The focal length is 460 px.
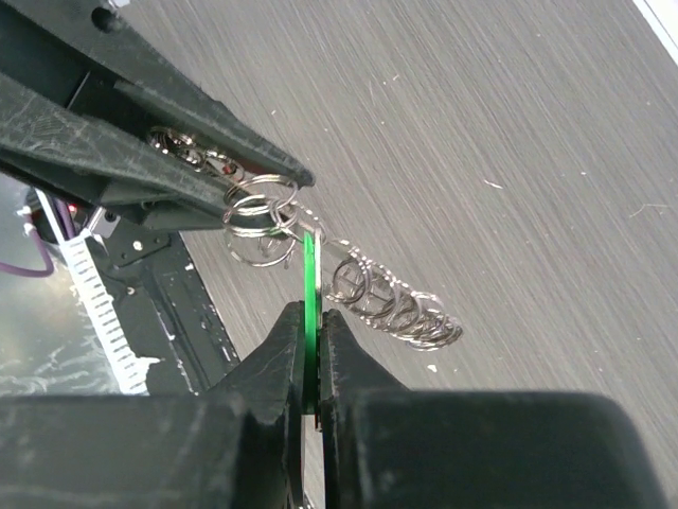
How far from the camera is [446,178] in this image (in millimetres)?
581

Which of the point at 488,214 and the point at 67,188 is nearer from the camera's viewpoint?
the point at 67,188

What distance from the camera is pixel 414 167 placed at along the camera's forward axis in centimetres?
58.0

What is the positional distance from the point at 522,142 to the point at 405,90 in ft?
0.547

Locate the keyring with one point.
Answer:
[260,217]

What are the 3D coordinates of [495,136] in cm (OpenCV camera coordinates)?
(20.2, -15.3, 59.9)

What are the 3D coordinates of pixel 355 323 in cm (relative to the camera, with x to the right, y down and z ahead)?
(1.9, 8.1, 53.5)

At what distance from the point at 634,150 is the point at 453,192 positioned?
0.840ft

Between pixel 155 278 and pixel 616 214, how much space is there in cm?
57.5

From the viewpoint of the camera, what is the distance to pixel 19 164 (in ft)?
0.505

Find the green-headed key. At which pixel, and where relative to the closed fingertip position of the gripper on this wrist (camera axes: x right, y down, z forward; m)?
(308,276), offset (0.001, -0.015, -0.037)

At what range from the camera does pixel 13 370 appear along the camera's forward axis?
19.02 inches

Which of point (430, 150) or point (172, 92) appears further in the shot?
point (430, 150)

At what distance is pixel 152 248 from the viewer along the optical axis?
0.521 metres

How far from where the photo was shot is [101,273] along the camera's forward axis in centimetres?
51.2

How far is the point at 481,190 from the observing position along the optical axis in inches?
22.94

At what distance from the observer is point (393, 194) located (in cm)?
57.0

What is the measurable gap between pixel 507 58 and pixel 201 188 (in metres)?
0.599

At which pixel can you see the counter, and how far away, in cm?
(537,159), 59.9 cm

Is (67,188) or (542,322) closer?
(67,188)

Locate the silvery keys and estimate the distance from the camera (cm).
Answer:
(399,308), 15.0 cm
